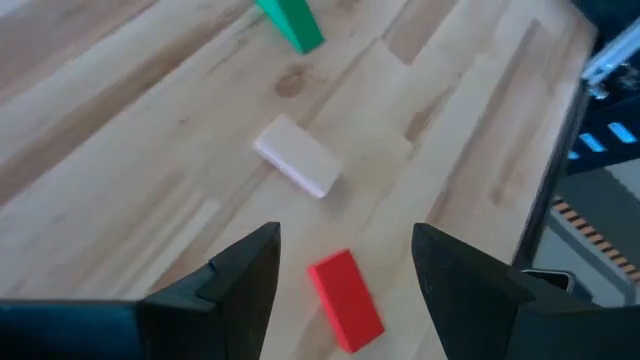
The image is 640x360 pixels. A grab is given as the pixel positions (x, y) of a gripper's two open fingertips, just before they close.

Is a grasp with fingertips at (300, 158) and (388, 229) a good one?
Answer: No

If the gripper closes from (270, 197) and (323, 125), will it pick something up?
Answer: Yes

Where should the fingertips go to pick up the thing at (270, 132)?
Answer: [[276, 186], [317, 133]]

